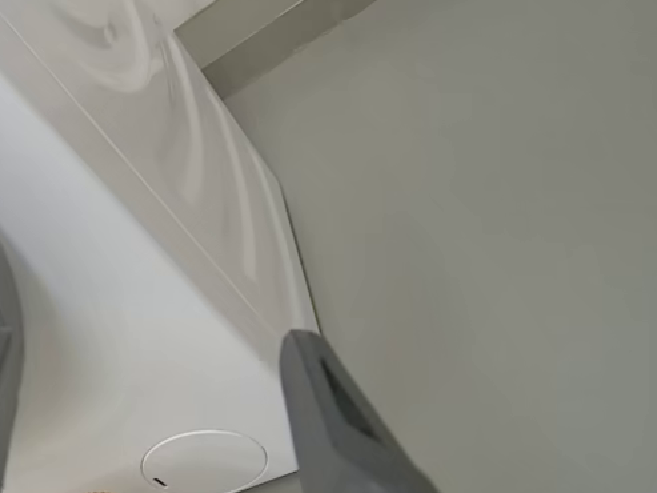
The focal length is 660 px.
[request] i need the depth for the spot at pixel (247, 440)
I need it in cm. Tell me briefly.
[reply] Depth: 56.0 centimetres.
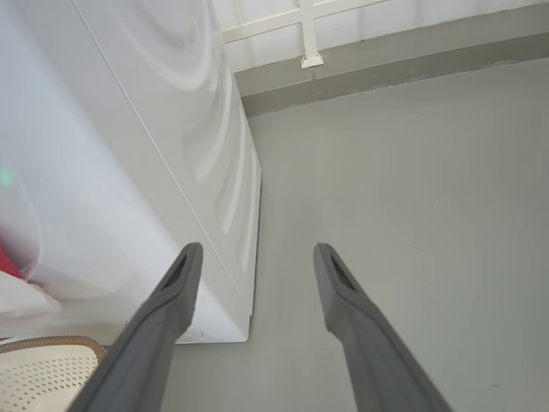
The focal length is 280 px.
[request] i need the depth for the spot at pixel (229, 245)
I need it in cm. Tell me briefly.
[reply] Depth: 37.8 centimetres.
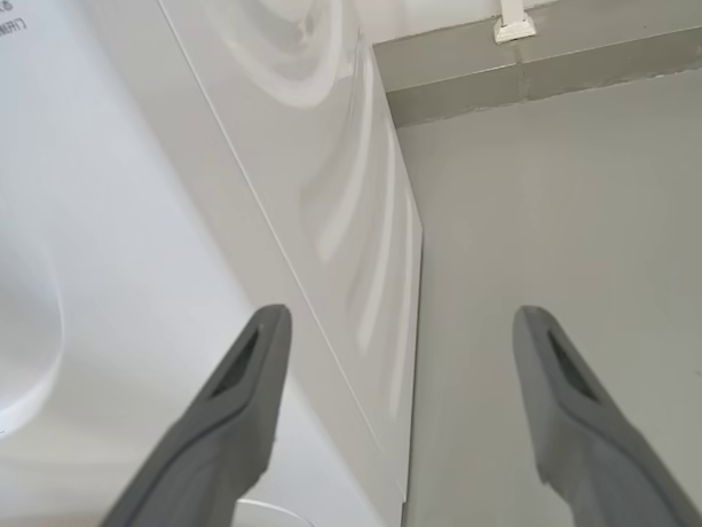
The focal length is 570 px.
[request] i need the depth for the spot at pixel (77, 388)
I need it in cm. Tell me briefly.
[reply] Depth: 34.0 centimetres.
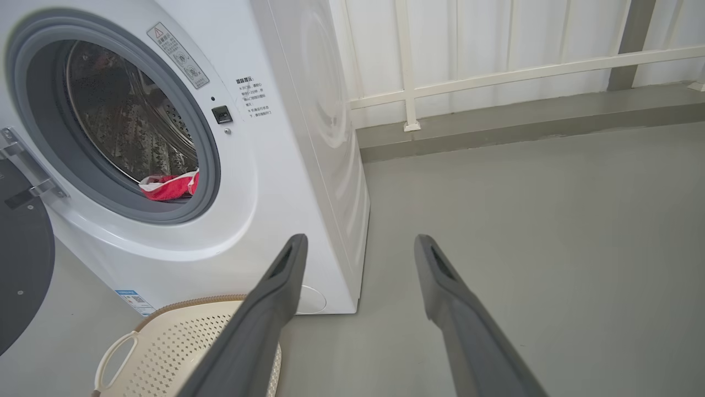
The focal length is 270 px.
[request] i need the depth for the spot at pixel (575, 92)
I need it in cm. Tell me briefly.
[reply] Depth: 110.7 centimetres.
